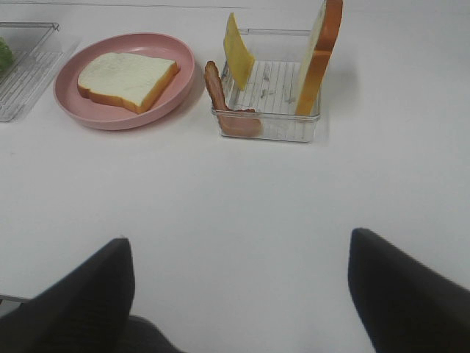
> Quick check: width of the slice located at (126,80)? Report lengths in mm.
127 mm
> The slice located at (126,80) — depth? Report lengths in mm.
531 mm
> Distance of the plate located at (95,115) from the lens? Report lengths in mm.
516 mm
